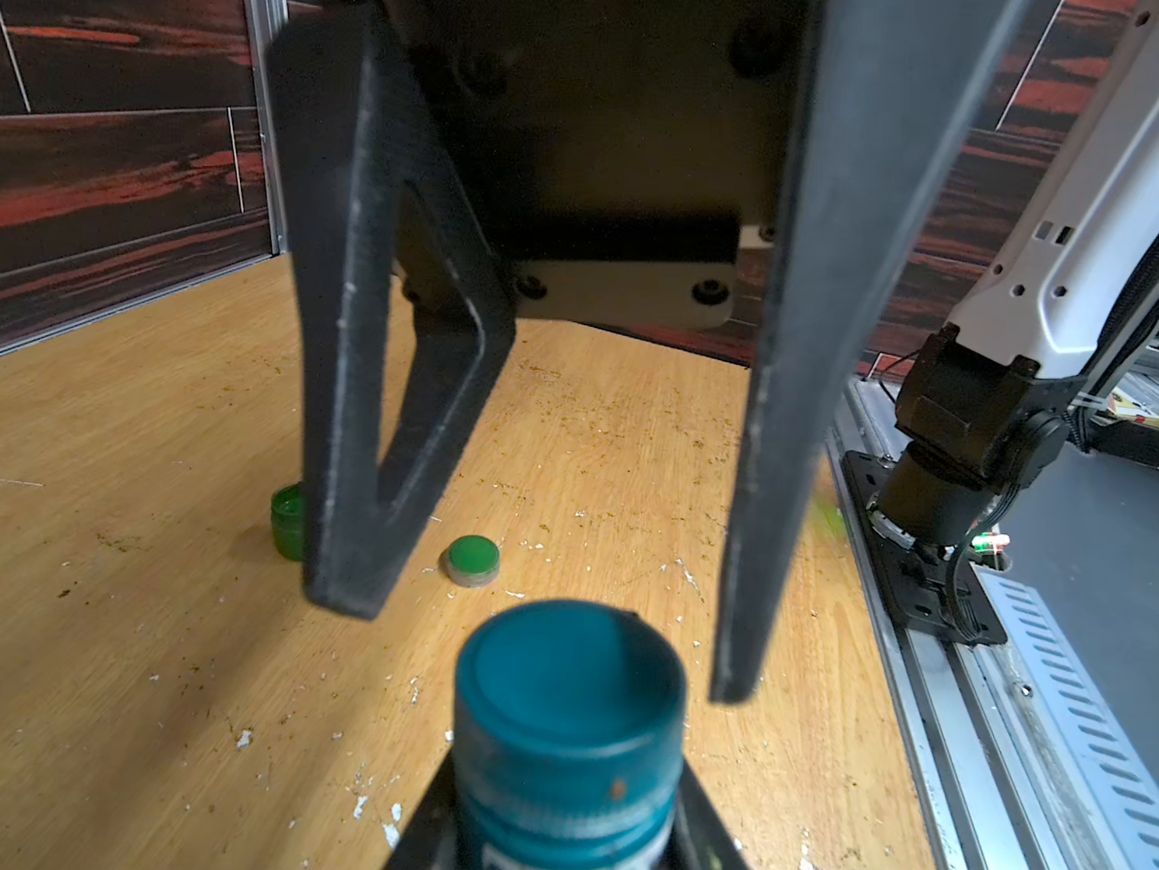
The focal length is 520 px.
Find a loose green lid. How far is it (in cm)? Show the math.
Location: (473, 559)
Opposite edges: (439, 561), (500, 561)
Size in the image = 500 − 439 = 61 px
Physical size ≈ 3.7 cm
Depth = focal length × physical size / size in the image = 520 × 3.7 / 61 = 31.5 cm
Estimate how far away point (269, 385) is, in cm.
46.0
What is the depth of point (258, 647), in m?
0.269
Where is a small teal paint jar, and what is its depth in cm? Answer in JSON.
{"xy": [564, 859], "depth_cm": 6.2}
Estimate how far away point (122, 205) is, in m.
0.527
